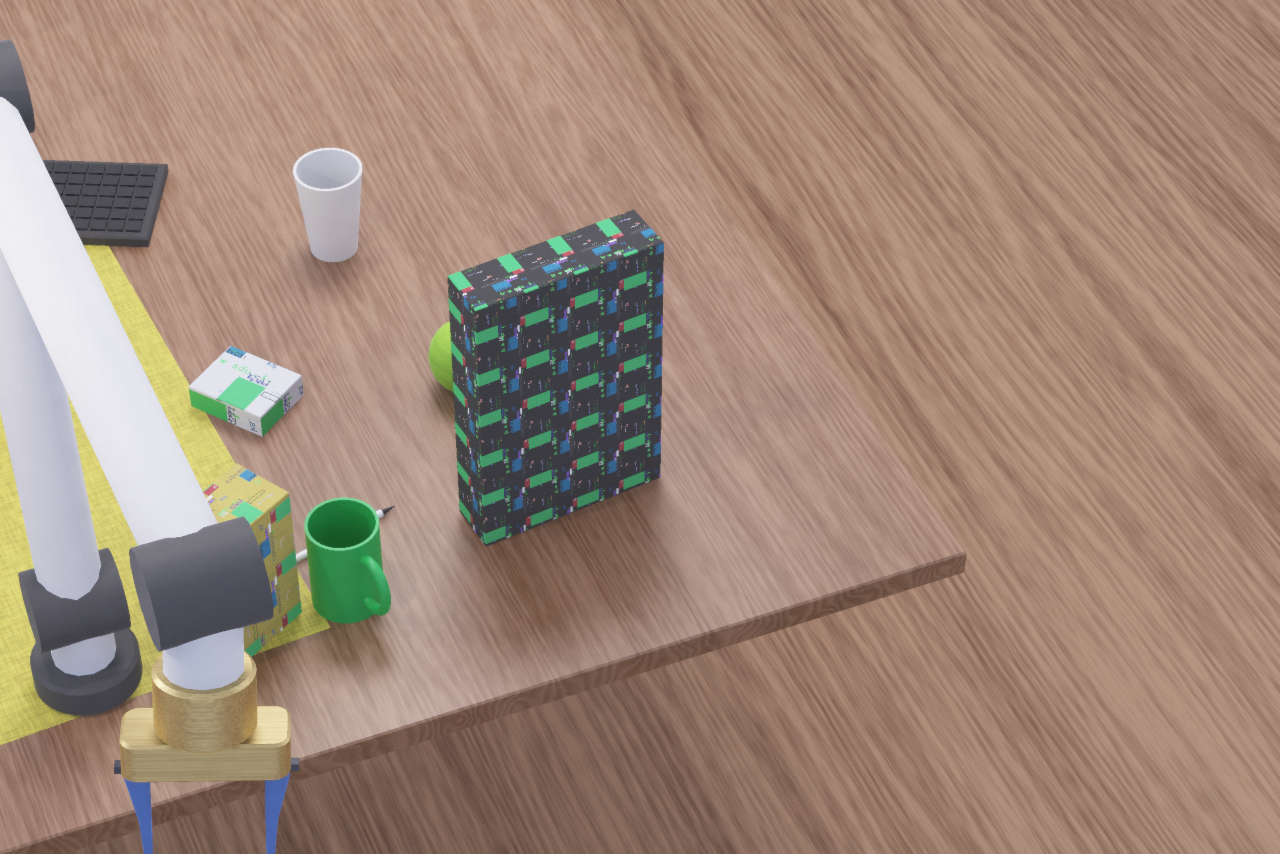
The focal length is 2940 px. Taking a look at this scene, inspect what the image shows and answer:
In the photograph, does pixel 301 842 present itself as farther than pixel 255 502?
Yes

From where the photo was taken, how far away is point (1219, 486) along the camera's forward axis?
3982mm

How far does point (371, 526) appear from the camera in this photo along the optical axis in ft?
9.007

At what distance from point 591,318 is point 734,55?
2.049 meters

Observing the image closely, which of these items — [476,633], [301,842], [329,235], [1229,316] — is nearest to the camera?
[476,633]

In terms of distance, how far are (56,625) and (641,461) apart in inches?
23.71

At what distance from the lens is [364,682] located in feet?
8.875

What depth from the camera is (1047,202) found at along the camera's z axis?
4422 millimetres

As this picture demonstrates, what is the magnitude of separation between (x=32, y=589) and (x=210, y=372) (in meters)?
0.436

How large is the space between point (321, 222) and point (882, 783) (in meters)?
1.041

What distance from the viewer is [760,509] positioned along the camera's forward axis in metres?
2.871

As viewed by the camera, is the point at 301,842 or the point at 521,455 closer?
the point at 521,455

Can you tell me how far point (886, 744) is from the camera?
364.7cm

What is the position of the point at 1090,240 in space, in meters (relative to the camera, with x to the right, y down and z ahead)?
(0.668, -0.277, 4.358)

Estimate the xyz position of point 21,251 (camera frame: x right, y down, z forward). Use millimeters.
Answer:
(-464, -132, 2203)

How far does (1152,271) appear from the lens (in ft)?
14.131

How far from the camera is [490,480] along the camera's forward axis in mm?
2775
